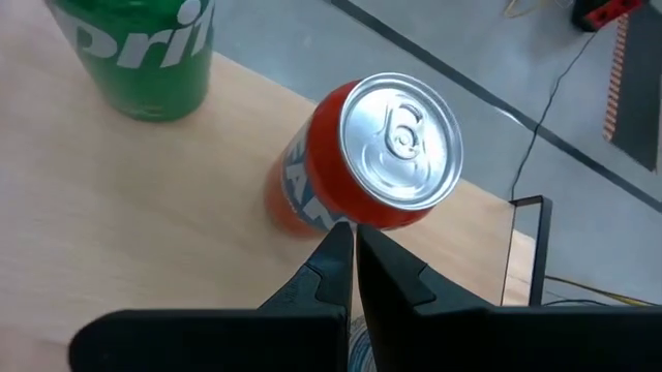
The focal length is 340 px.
depth of the surface at (64,343)
Report lengths in meters. Just the number.
0.174
Need depth of the surface at (343,230) from the camera. Report lengths in meters. Just the number.
0.097
Could you work out the distance between the surface at (512,230) and the surface at (553,99), in meters? Just the number.
2.040
How far back from the lens is the surface at (512,230), in meters? Just the number.
0.298
Which has the larger depth value, the surface at (553,99) or the surface at (183,81)?
surface at (553,99)
Which is at a greater distance from the camera, the surface at (559,95) or the surface at (639,85)?
surface at (639,85)
How far is the surface at (343,230) away from the surface at (183,81), in meters? Just the number.
0.126
